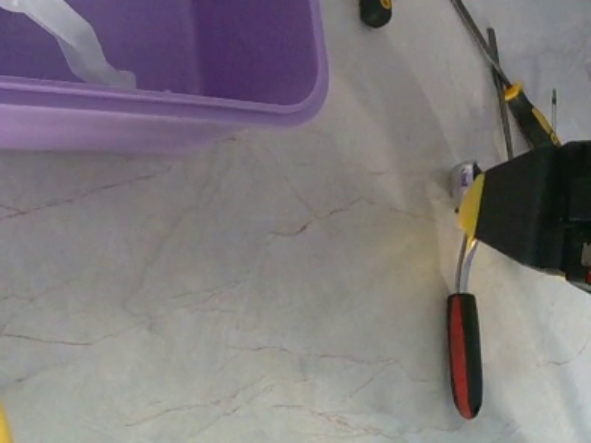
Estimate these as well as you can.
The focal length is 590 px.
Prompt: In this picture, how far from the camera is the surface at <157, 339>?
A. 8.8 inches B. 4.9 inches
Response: A. 8.8 inches

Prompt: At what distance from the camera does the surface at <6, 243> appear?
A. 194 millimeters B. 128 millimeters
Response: A. 194 millimeters

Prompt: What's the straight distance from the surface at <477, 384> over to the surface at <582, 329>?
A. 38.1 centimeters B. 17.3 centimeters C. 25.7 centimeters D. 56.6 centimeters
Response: B. 17.3 centimeters

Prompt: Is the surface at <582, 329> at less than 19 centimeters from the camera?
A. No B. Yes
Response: A. No

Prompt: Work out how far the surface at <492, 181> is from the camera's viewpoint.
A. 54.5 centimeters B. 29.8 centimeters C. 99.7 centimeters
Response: B. 29.8 centimeters

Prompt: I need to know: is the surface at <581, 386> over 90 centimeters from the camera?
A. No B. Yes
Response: A. No

